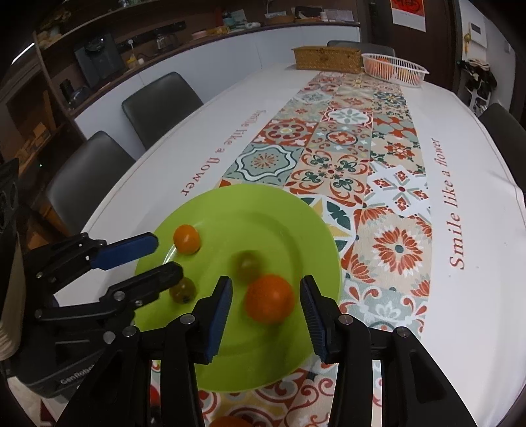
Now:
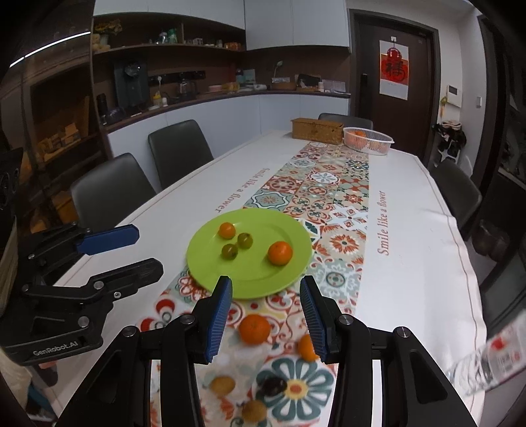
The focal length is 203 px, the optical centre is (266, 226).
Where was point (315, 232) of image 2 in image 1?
[345, 225]
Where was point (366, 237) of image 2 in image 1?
[431, 232]
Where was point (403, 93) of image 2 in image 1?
[420, 24]
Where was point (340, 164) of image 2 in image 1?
[366, 96]
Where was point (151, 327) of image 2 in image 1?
hidden
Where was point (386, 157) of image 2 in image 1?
[422, 91]
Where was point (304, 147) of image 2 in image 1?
[313, 78]
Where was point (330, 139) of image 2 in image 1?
[347, 67]
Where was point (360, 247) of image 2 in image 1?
[424, 255]
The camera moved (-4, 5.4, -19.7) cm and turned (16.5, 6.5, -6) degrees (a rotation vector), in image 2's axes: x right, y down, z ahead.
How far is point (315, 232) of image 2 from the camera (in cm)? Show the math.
Same point in image 1: (345, 225)
Lens distortion: small
With the camera's turn undone = (345, 225) rotated by (-16.5, -6.5, 6) degrees = (319, 291)
Shift in y = 291 - 232 = 59 px
Pixels from centre = 291 - 226 = 65 px
Depth = (focal length * move down - pixels from centre * move ahead) / shift = (203 * 5.4 - 65 * (-19.7)) / 59 = (1096.2 - (-1280.5)) / 59 = 2376.7 / 59 = 40.3 cm
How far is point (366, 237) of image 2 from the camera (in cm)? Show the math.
Same point in image 1: (431, 232)
Lens distortion: too large to triangulate
Depth ~ 37.8 cm
